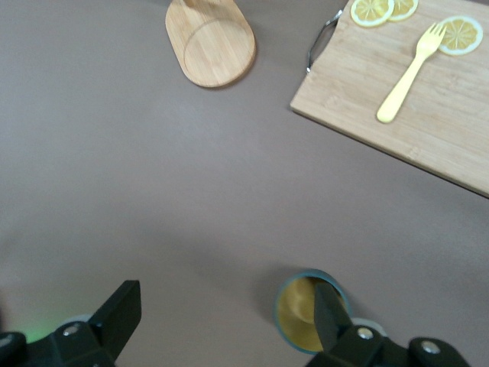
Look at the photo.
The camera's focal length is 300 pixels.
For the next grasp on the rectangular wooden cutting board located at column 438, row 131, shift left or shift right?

right

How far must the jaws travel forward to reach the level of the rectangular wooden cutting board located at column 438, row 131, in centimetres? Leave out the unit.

23.9

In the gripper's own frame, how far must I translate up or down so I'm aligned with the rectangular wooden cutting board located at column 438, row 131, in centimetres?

up 11.5

